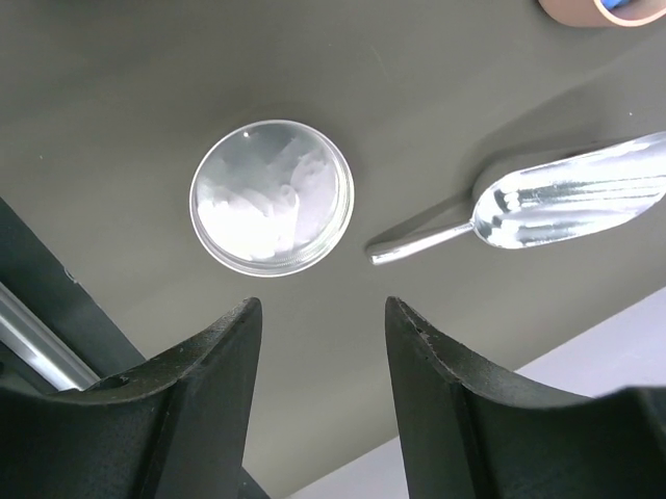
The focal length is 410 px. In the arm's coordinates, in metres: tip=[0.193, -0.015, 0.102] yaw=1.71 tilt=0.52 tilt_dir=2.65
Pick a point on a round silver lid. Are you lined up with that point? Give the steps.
Round silver lid: pixel (272, 192)
Going straight down, the gripper lands at: (271, 217)
Gap right in the image ≈ 0.001 m
Gap up in the image ≈ 0.014 m
Image right, in the arm's axes = (cos(yaw), sin(yaw)) = (cos(1.71), sin(1.71)) = (-0.139, 0.990)
Image up, in the arm's axes = (-sin(yaw), cos(yaw)) = (-0.990, -0.139)
Move = gap right × image right + gap up × image up = 0.001 × (-0.139, 0.990) + 0.014 × (-0.990, -0.139) = (-0.014, -0.001) m
Target = tip + move = (0.193, -0.015) + (-0.014, -0.001) = (0.179, -0.016) m
Distance to move = √((-0.014)² + (-0.001)²) = 0.014 m
Lined up (within 0.02 m)? 0.014 < 0.02, so yes
